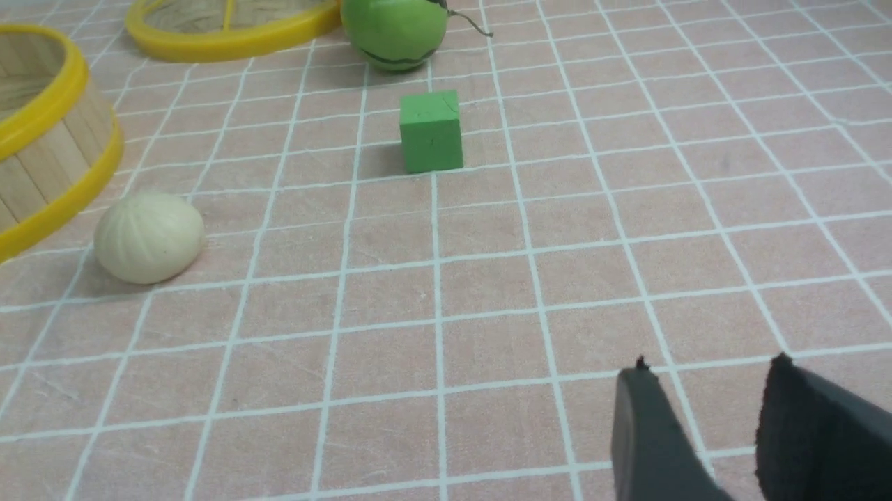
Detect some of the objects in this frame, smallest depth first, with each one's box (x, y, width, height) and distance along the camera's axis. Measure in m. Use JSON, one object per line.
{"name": "white garlic bulb", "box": [94, 193, 111, 92], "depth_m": 0.314}
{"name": "green cube", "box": [400, 90, 63, 83], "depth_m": 0.366}
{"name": "yellow round tray", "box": [0, 24, 124, 238], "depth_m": 0.370}

